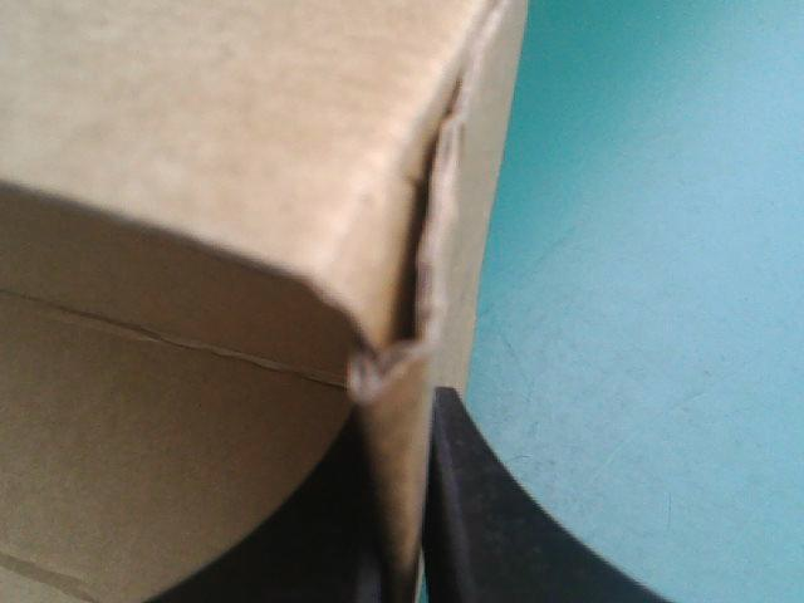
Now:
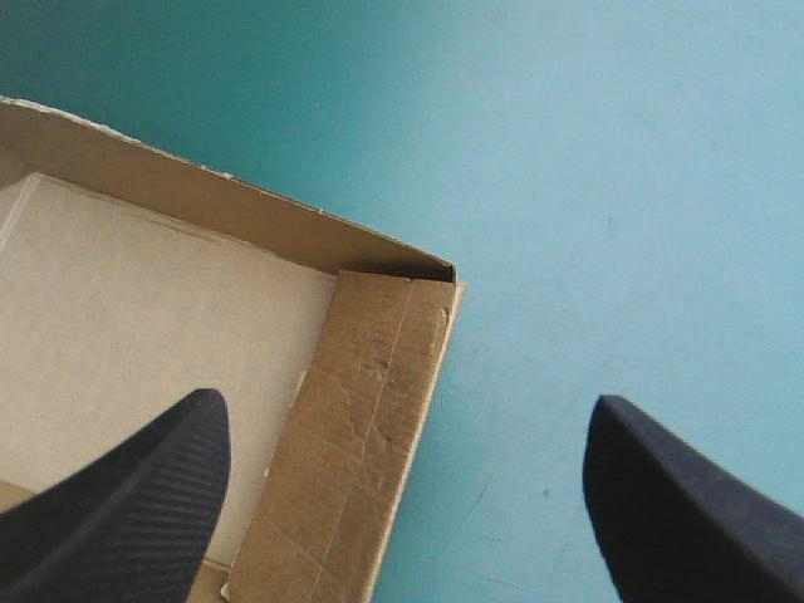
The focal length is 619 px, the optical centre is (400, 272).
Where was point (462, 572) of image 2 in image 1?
out of view
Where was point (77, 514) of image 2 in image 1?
on the gripper
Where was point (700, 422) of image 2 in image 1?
out of view
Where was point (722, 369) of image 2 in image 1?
out of view
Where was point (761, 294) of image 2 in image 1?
out of view
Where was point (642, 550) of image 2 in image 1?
on the gripper
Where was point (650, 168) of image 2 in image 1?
out of view
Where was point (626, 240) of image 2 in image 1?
out of view
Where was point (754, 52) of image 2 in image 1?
out of view
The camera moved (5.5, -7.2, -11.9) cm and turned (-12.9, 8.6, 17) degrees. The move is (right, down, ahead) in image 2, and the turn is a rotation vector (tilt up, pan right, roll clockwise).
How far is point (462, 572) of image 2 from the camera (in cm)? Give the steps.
Same point in image 1: out of view, so can't triangulate
Estimated depth ~ 35.0 cm
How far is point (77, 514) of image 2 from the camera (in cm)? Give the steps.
Same point in image 1: it moves with the camera, so can't triangulate
Estimated depth ~ 7.6 cm
